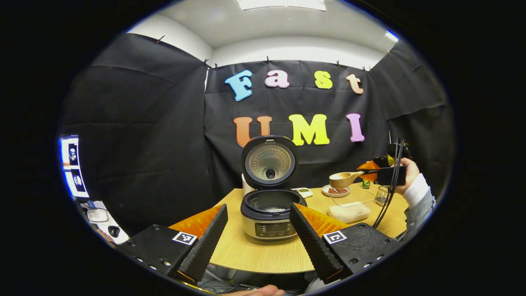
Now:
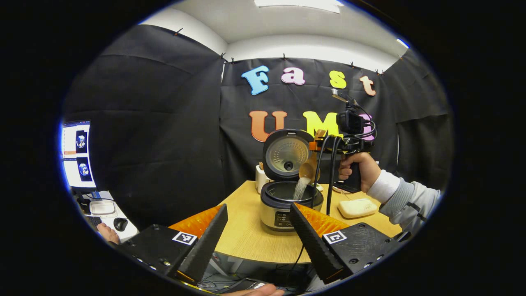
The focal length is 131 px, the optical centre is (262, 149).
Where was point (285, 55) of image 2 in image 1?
[268, 58]
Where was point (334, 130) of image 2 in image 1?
[322, 132]
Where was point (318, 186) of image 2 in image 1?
[306, 191]
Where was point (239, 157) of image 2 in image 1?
[226, 164]
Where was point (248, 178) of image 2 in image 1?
[236, 185]
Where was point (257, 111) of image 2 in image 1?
[241, 117]
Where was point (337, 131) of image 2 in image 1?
[325, 133]
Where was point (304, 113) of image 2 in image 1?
[289, 117]
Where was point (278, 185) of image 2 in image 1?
[261, 194]
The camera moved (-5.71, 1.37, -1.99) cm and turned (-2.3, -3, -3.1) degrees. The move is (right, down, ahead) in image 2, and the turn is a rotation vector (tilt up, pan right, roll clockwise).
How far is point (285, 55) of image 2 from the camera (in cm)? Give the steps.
In image 1: (268, 58)
Lens distortion: too large to triangulate
Depth by eye: about 99.9 cm
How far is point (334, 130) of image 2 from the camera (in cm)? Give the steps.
In image 1: (322, 132)
Lens distortion: too large to triangulate
Depth by eye: about 102.2 cm
